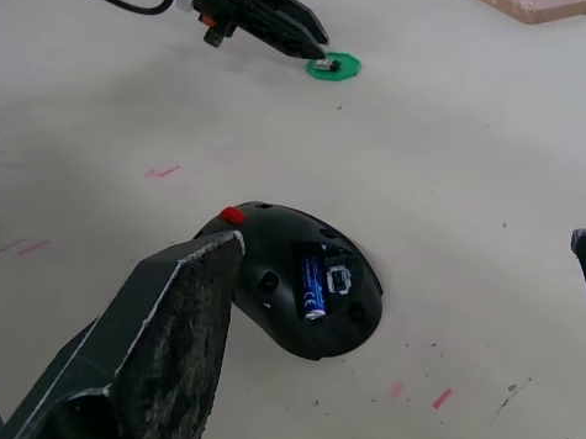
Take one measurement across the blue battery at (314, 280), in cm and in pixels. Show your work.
Actual span ≈ 3.1 cm
Opposite edges: (314, 254), (314, 320)
Apparent span = 320 − 254 = 66 px
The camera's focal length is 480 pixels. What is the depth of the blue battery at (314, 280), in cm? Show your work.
Distance from the camera = focal length × actual span ÷ apparent span = 480 × 3.1 ÷ 66 = 22.5 cm
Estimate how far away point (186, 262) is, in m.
0.074
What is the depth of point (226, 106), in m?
0.370
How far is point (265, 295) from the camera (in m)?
0.213
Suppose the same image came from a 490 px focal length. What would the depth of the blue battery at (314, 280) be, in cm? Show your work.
Distance from the camera = focal length × actual span ÷ apparent span = 490 × 3.1 ÷ 66 = 23.0 cm
